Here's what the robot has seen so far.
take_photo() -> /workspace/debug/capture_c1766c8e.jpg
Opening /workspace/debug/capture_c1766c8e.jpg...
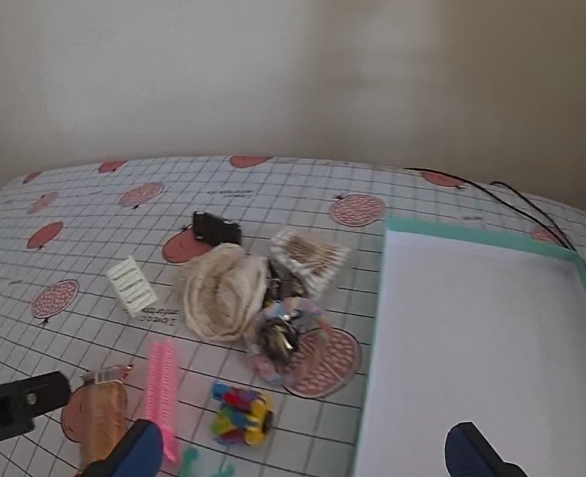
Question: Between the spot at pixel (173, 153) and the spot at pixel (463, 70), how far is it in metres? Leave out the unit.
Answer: 0.521

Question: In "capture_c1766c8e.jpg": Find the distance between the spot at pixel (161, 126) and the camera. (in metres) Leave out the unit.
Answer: 0.632

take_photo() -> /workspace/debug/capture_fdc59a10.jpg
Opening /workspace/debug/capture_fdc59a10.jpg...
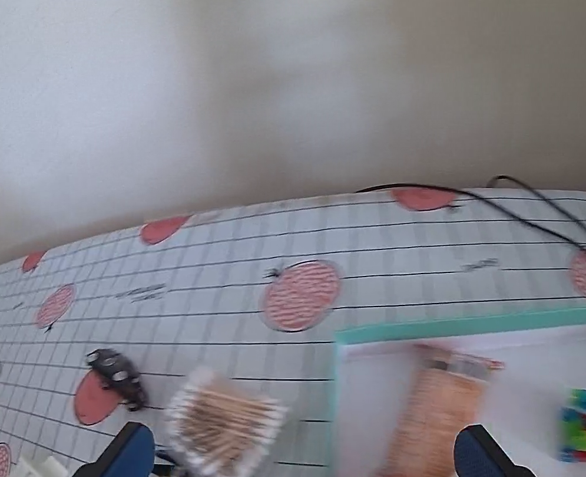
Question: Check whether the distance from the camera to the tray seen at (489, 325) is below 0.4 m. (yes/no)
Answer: Yes.

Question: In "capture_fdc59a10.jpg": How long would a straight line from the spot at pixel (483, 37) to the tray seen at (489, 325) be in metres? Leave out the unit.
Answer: 0.274

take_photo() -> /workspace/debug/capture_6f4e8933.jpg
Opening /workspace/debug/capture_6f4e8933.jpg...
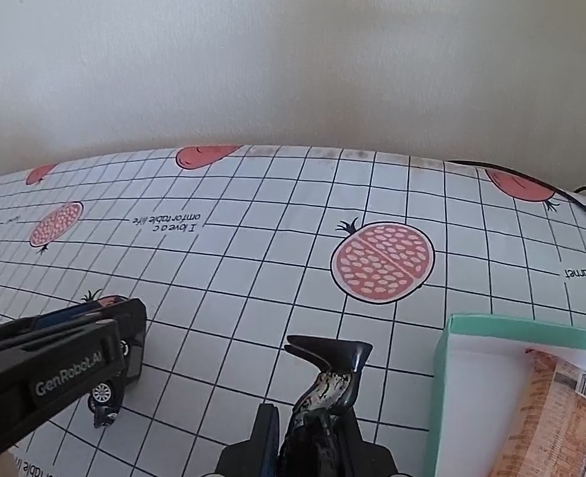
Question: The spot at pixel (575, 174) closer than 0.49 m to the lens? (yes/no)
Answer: Yes.

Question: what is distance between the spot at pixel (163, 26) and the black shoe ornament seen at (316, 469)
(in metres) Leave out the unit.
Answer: 0.426

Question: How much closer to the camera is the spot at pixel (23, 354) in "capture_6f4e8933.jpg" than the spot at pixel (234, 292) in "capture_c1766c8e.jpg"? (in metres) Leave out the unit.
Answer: 0.197

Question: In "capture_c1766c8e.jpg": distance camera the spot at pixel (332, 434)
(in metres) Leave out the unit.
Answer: 0.226

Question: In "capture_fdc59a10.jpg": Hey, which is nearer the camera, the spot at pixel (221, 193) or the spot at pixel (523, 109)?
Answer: spot at pixel (523, 109)

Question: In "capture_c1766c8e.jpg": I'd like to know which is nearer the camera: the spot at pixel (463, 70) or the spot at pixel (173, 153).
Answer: spot at pixel (463, 70)

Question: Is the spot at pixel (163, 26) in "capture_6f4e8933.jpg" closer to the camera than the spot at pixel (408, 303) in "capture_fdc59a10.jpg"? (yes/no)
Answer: No.

